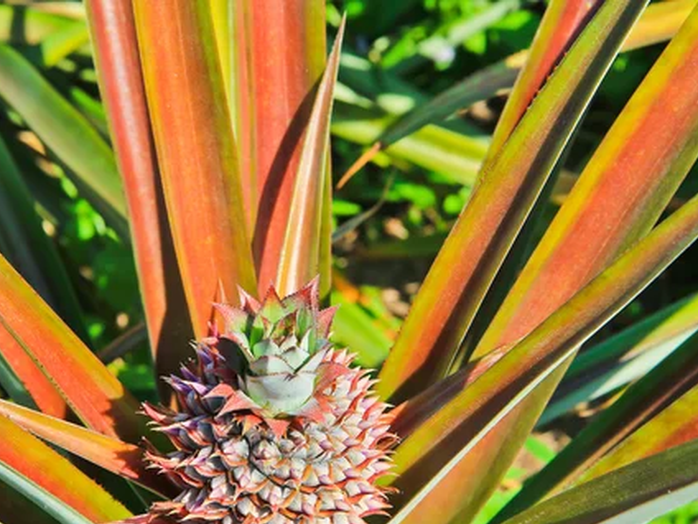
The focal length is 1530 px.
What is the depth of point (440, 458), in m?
0.648
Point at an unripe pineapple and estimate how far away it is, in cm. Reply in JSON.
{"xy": [272, 442], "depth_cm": 59.5}
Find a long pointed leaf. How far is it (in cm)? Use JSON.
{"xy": [540, 361], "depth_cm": 59.9}
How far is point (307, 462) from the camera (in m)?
0.600
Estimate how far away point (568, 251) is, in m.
0.708
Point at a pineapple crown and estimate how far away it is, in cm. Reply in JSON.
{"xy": [279, 350], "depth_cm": 57.4}
